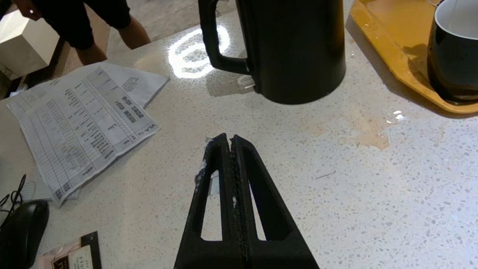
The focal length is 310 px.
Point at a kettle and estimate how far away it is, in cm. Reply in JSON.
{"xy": [290, 13], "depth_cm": 35.9}
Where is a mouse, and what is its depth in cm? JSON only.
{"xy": [23, 227], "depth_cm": 46.1}
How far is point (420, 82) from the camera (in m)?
0.380
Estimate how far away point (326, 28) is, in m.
0.381
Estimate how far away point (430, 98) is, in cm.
37.1
